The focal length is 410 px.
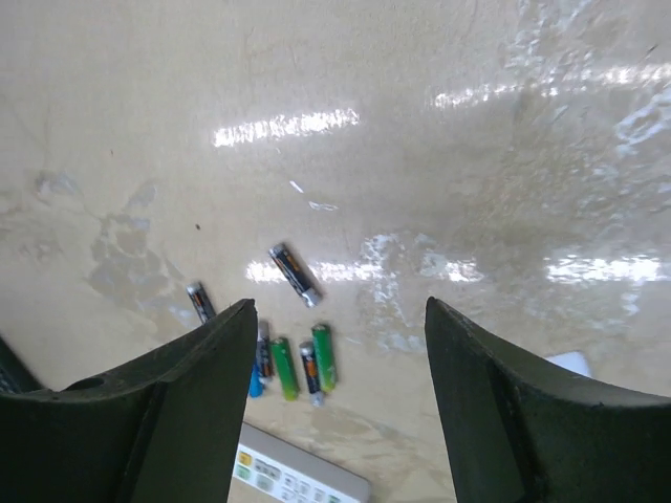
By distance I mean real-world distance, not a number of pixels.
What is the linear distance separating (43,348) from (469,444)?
414 mm

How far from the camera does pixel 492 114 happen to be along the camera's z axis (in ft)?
0.63

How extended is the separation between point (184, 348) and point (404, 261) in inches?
5.96

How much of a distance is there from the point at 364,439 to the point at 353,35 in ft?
0.80

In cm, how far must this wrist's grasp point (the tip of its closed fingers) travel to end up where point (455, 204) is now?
9.5

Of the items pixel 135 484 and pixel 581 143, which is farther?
pixel 581 143

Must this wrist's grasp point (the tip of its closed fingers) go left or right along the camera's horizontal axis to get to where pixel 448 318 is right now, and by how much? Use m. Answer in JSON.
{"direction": "right", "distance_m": 0.031}

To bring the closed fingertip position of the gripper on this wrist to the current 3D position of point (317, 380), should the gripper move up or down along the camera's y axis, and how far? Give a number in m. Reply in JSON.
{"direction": "down", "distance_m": 0.061}

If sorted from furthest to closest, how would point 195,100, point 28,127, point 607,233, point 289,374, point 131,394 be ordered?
1. point 28,127
2. point 289,374
3. point 195,100
4. point 607,233
5. point 131,394

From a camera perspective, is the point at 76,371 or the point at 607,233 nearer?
the point at 607,233

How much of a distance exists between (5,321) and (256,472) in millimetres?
285

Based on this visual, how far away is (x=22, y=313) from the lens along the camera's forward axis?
36.9 cm

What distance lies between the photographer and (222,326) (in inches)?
4.38

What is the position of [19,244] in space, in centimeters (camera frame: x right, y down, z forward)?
(-27.2, -1.1, 34.1)

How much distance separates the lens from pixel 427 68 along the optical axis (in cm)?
19.5

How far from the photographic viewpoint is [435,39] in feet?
0.62

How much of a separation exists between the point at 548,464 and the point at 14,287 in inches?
17.37

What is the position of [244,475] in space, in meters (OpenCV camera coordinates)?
(-0.072, 0.159, 0.299)

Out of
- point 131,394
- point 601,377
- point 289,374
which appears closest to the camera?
point 131,394

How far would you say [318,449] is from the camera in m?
0.29

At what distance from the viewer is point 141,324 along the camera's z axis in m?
0.32

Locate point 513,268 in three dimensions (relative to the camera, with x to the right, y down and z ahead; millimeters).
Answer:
(86, 6, 209)

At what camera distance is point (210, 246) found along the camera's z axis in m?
0.27

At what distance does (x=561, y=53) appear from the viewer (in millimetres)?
175

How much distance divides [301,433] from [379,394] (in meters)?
0.07

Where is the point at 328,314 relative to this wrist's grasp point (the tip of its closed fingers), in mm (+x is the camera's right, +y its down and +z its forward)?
(-8, 17, 106)
